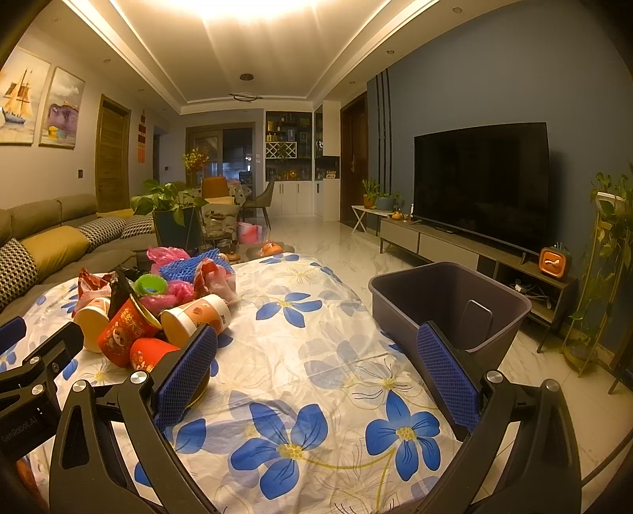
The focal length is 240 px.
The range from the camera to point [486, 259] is 1.3m.
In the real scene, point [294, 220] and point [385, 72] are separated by 3.1m, point to point.
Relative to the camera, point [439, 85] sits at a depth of 1.7m.
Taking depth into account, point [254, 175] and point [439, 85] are 4.0m apart.
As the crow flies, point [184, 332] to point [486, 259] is 1.6m.
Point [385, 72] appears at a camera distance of 2.5m.
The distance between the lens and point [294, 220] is 4.7m.
